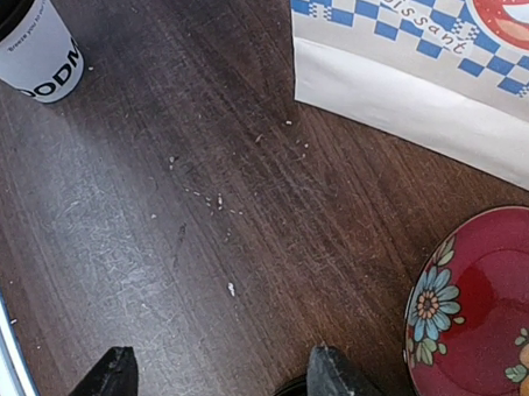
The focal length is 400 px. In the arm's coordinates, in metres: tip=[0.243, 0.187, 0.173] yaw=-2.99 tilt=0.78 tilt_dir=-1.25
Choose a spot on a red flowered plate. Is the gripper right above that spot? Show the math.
Red flowered plate: at (496, 319)
Spot straight below the gripper: (265, 325)
Offset right in the image ≈ 0.162 m
Offset up in the image ≈ -0.015 m
Image right, in the arm's axes = (cos(yaw), sin(yaw)) = (cos(-2.99), sin(-2.99)) = (-0.989, -0.151)
Image up, in the arm's axes = (-sin(yaw), cos(yaw)) = (0.151, -0.989)
Move = offset right × image right + offset up × image up = 0.162 × (-0.989, -0.151) + (-0.015) × (0.151, -0.989) = (-0.162, -0.010) m
New position = tip + move = (0.243, 0.187) + (-0.162, -0.010) = (0.081, 0.177) m
Distance to move = √((-0.162)² + (-0.010)²) = 0.162 m
Lined up (within 0.02 m)? 0.162 ≥ 0.02, so no
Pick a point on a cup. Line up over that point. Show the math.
Cup: at (29, 39)
Spot straight below the gripper: (265, 325)
Offset right in the image ≈ -0.153 m
Offset up in the image ≈ 0.193 m
Image right, in the arm's axes = (cos(yaw), sin(yaw)) = (cos(-2.99), sin(-2.99)) = (-0.989, -0.151)
Image up, in the arm's axes = (-sin(yaw), cos(yaw)) = (0.151, -0.989)
Move = offset right × image right + offset up × image up = -0.153 × (-0.989, -0.151) + 0.193 × (0.151, -0.989) = (0.180, -0.168) m
New position = tip + move = (0.243, 0.187) + (0.180, -0.168) = (0.423, 0.019) m
Distance to move = √(0.180² + (-0.168)²) = 0.246 m
Lined up before moving (within 0.02 m)? 0.246 ≥ 0.02, so no
